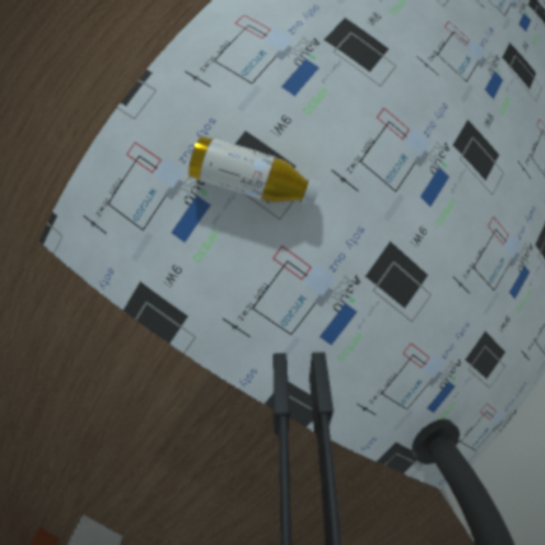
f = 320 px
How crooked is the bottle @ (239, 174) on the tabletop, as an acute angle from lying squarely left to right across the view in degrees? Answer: approx. 18°
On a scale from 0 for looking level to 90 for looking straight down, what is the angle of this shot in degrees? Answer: approx. 81°
